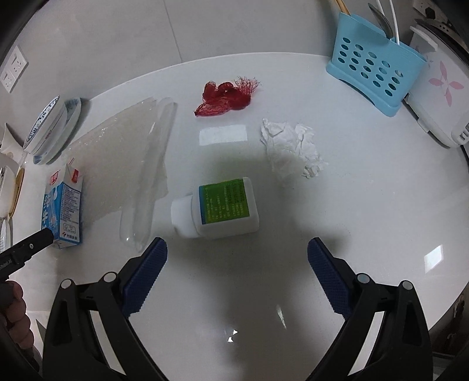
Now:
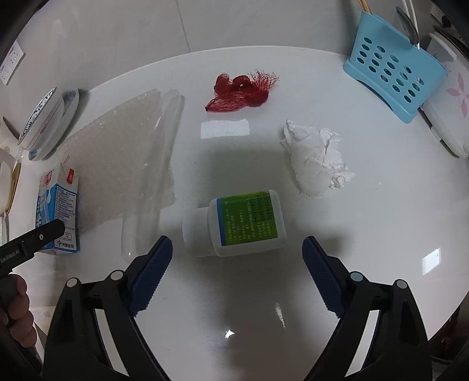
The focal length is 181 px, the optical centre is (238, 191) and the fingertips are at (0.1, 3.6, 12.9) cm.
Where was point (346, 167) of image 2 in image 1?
[320, 158]
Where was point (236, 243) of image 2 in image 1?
[214, 222]
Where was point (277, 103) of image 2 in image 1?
[259, 105]
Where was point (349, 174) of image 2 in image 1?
[323, 163]
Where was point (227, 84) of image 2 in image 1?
[214, 91]
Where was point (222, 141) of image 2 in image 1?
[210, 141]
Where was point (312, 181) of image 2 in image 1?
[287, 171]
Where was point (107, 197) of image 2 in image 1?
[108, 193]
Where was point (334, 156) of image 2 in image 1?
[309, 148]
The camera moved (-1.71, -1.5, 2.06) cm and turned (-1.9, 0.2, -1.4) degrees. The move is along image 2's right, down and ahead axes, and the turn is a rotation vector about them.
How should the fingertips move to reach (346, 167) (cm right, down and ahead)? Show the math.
In image 1: (320, 158)
Lens distortion: too large to triangulate
Estimated depth ≈ 14.9 cm
Right of the camera ≈ 10.2 cm
Down from the camera ≈ -2.2 cm
From the fingertips = (right, down, depth) − fingertips = (10.2, -2.2, 14.9) − (0.1, 3.6, 12.9) = (10.1, -5.8, 2.0) cm
If I closed now, would that point be between the fingertips? no
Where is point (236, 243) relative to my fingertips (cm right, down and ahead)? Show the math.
In image 1: (214, 222)
Lens distortion: small
Corrected for the turn = (214, 222) rotated by (1.9, -0.2, 1.4) degrees = (213, 215)
Shift in y = 215 − 243 = -28 px
Pixels from centre = 215 − 191 = 24 px
Depth = (focal length × move down − pixels from centre × move ahead) / shift = (181 × (-1.5) − 24 × 2.06) / (-28) = (-271.5 − 49.44) / (-28) = -320.94 / (-28) = 11.5 cm
Right of the camera = (x − centre x) × depth / focal length = (236 − 238) × 11.5 / 181 = -0.1 cm
Down from the camera = (y − centre y) × depth / focal length = (243 − 191) × 11.5 / 181 = 3.3 cm
From the fingertips = (right, down, depth) − fingertips = (-0.1, 3.3, 11.5) − (0.1, 3.6, 12.9) = (-0.2, -0.3, -1.4) cm
If I closed now, would that point be between the fingertips? yes
